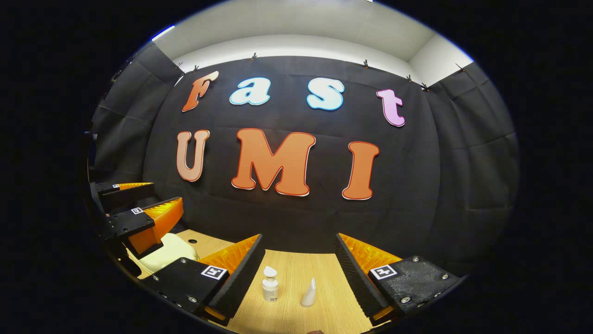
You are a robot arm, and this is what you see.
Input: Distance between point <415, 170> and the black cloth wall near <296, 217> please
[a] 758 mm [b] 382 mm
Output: a
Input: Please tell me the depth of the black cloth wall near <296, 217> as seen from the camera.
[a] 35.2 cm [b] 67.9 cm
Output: b
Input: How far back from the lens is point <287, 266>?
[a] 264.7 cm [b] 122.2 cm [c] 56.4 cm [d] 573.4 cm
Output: c
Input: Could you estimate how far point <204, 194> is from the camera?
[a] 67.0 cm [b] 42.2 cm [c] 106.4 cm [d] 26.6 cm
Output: a
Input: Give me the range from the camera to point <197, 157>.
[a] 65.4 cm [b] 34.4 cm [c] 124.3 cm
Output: a
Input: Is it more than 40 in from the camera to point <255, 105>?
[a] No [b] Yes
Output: a
